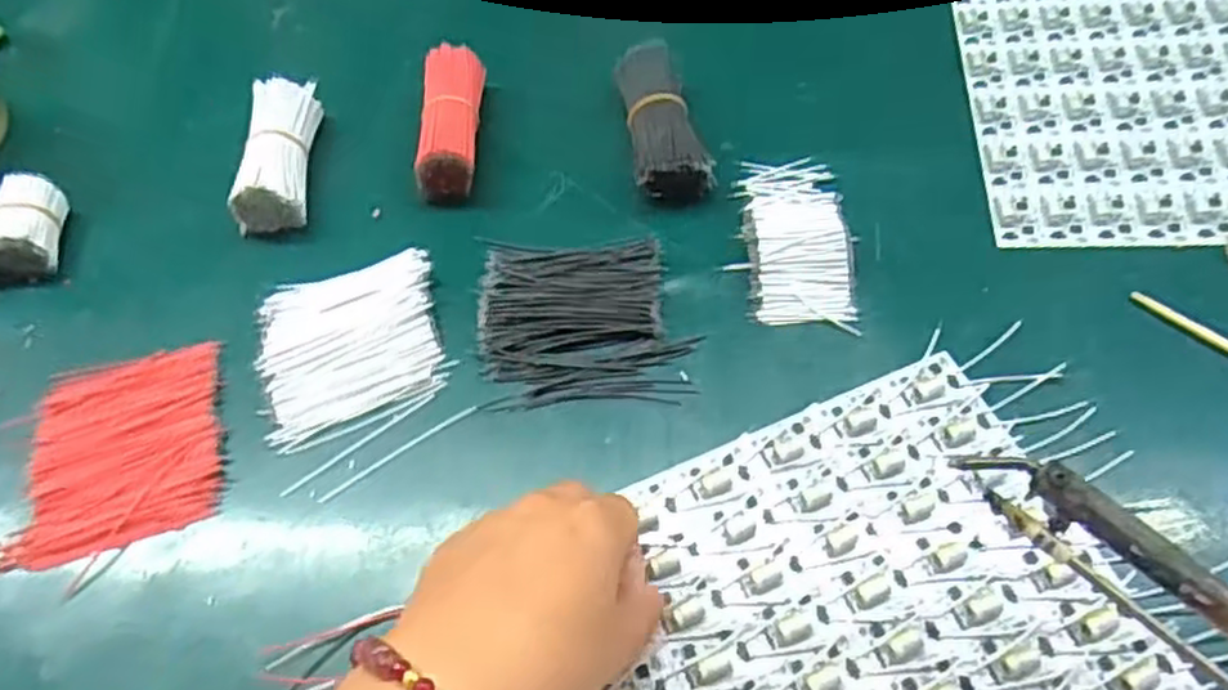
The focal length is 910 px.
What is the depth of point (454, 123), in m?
0.49
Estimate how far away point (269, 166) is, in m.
0.49
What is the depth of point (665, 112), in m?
0.48
